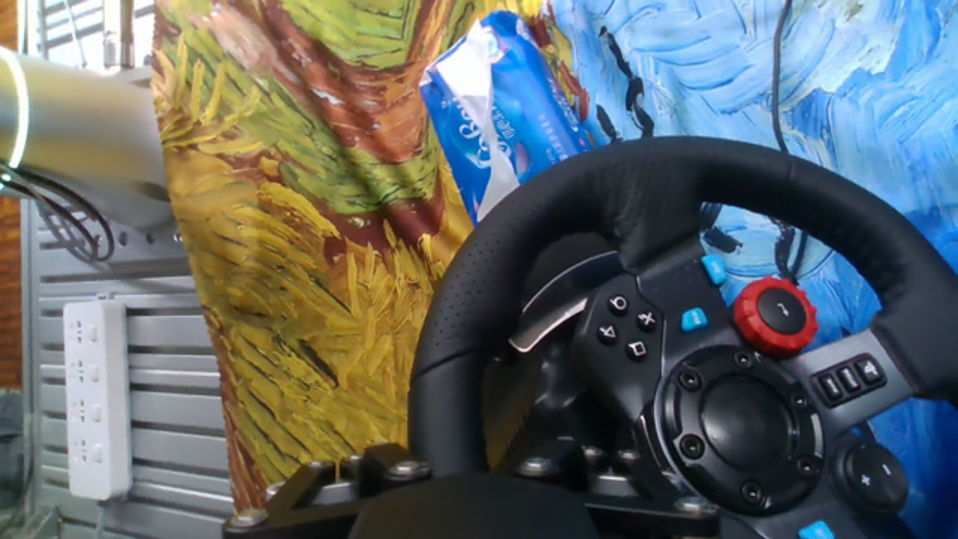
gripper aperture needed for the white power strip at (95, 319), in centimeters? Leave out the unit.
6.2
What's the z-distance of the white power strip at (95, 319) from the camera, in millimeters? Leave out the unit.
675
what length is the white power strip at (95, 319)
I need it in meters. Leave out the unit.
0.194
